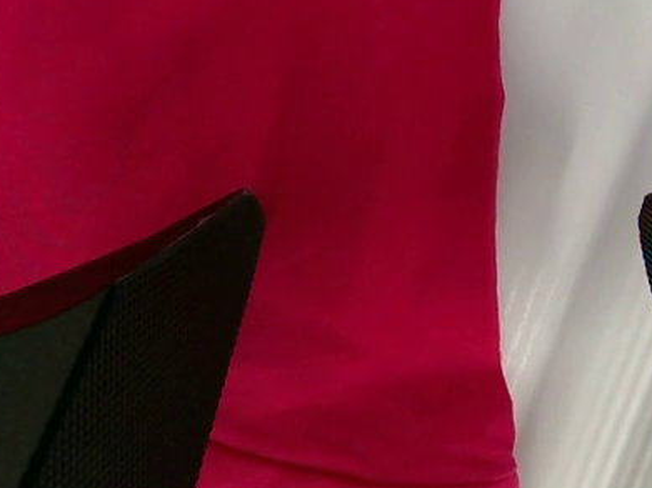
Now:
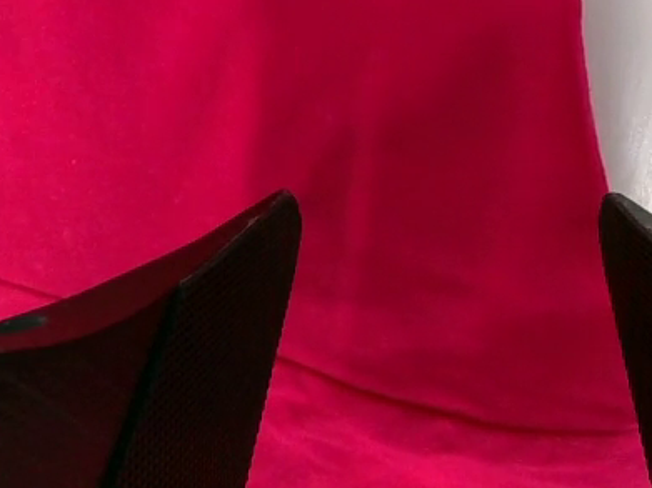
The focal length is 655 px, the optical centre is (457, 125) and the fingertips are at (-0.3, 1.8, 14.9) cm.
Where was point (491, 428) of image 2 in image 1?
[372, 486]
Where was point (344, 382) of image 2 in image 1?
[220, 443]
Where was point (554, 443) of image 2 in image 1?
out of view
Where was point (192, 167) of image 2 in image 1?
[86, 208]
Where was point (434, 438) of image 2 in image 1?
out of view
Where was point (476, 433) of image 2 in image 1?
out of view
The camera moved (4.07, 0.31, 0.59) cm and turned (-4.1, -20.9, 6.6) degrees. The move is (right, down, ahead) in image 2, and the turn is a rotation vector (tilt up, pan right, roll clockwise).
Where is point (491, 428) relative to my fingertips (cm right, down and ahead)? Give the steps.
Same point in image 1: (372, 486)
Lens distortion: small
Without the rotation = (372, 486) rotated by (4.1, 20.9, -6.6) degrees = (653, 430)
Shift in x = 653 - 491 = 162 px
Pixels from centre = 653 - 457 = 196 px
Depth = (focal length * move right - pixels from centre * move ahead) / shift = (655 * 4.07 - 196 * 0.59) / 162 = (2665.85 - 115.64) / 162 = 2550.21 / 162 = 15.7 cm
Right of the camera = (x - centre x) * depth / focal length = (491 - 457) * 15.7 / 655 = 0.8 cm
Down from the camera = (y - centre y) * depth / focal length = (428 - 125) * 15.7 / 655 = 7.3 cm
From the fingertips = (right, down, depth) - fingertips = (0.8, 7.3, 15.7) - (-0.3, 1.8, 14.9) = (1.1, 5.5, 0.8) cm
Would the fingertips close on that exact spot? no
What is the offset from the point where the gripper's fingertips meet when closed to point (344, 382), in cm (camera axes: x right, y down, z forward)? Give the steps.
Same point in image 1: (220, 443)
Lens distortion: small
Without the rotation = (220, 443) rotated by (4.1, 20.9, -6.6) degrees = (503, 382)
Shift in x = 503 - 344 = 159 px
Pixels from centre = 503 - 457 = 46 px
Depth = (focal length * move right - pixels from centre * move ahead) / shift = (655 * 4.07 - 46 * 0.59) / 159 = (2665.85 - 27.14) / 159 = 2638.71 / 159 = 16.6 cm
Right of the camera = (x - centre x) * depth / focal length = (344 - 457) * 16.6 / 655 = -2.9 cm
Down from the camera = (y - centre y) * depth / focal length = (382 - 125) * 16.6 / 655 = 6.5 cm
From the fingertips = (right, down, depth) - fingertips = (-2.9, 6.5, 16.6) - (-0.3, 1.8, 14.9) = (-2.6, 4.7, 1.7) cm
Would the fingertips close on that exact spot? no
